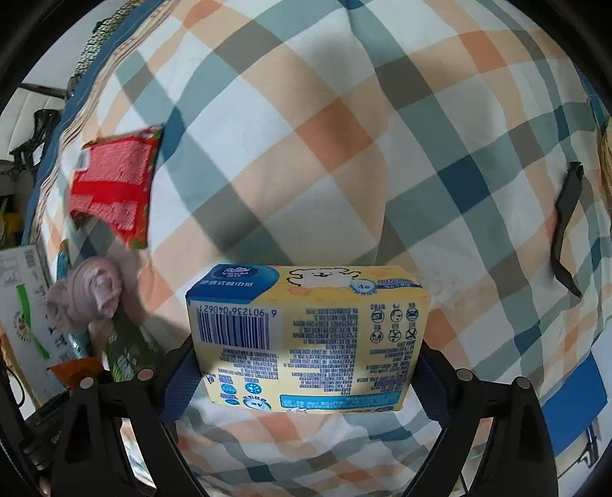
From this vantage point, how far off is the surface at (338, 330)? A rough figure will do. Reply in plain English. Somewhere near 8 cm.
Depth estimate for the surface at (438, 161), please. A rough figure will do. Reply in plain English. Estimated at 10 cm.
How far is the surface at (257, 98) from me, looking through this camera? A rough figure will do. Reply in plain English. Looks like 10 cm.
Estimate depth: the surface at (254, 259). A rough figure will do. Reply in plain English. It's 13 cm away.
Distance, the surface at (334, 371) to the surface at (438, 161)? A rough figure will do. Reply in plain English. About 11 cm.
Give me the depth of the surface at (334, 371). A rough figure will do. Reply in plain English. I'd estimate 9 cm.
